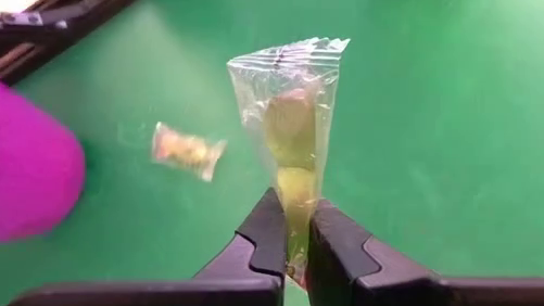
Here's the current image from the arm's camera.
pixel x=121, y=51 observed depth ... 39.1 centimetres
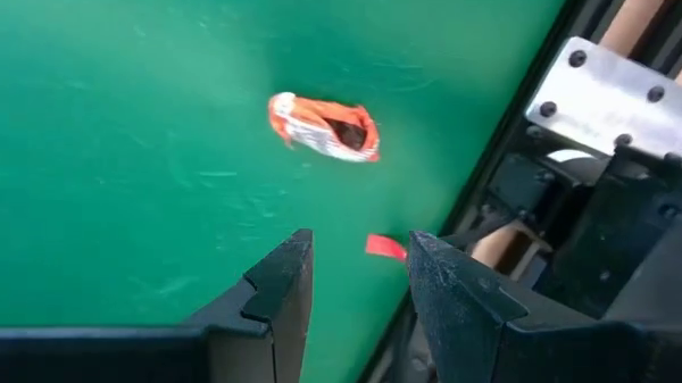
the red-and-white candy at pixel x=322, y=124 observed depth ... 21.6 centimetres
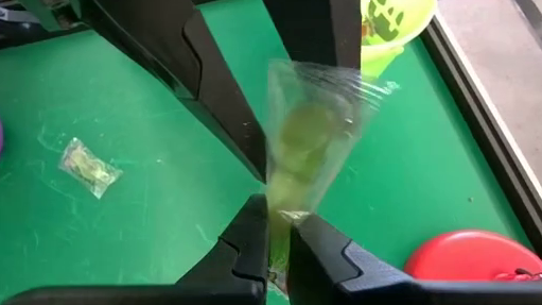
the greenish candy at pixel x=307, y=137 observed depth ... 8.7 centimetres
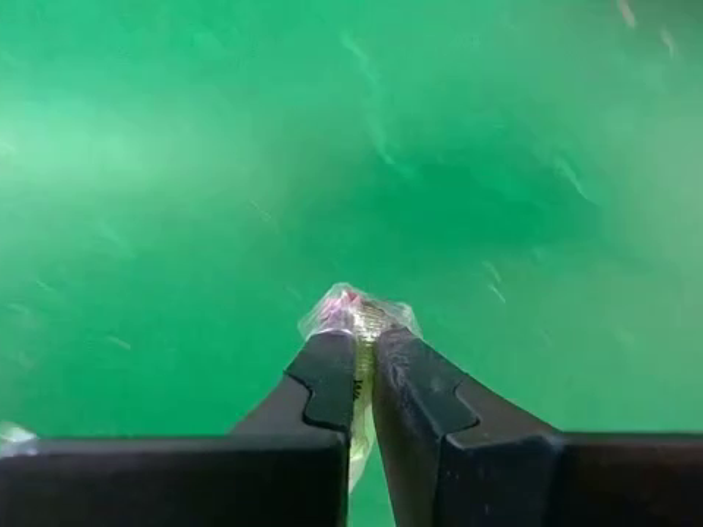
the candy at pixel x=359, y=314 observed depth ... 10.3 centimetres
